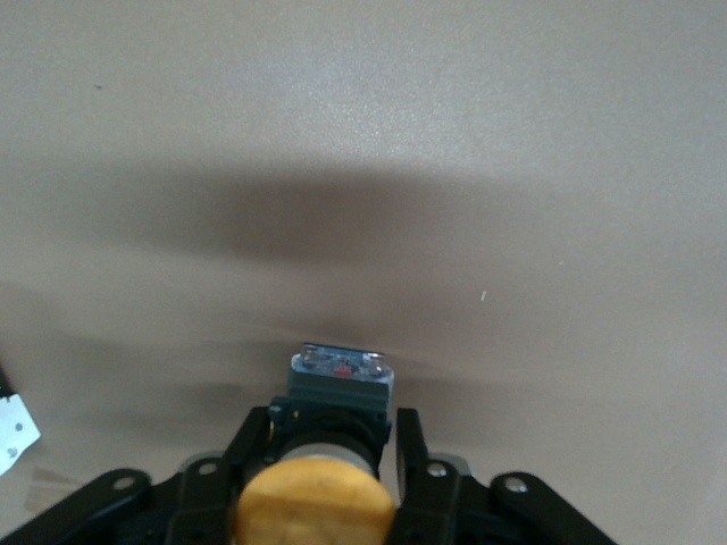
Is the point at (x=35, y=430) nearer than 400 millimetres to the camera or not? True or false?
True
Is the point at (x=350, y=466) nearer than 200 millimetres to the camera or not? True or false?
True
Is the point at (x=456, y=281) nearer than 90 millimetres to the camera or not? True or false?
False
Is the point at (x=432, y=285) nearer than 100 millimetres to the camera or not? True or false?
False
Is the point at (x=433, y=442) nearer than 90 millimetres to the camera or not? True or false?
False
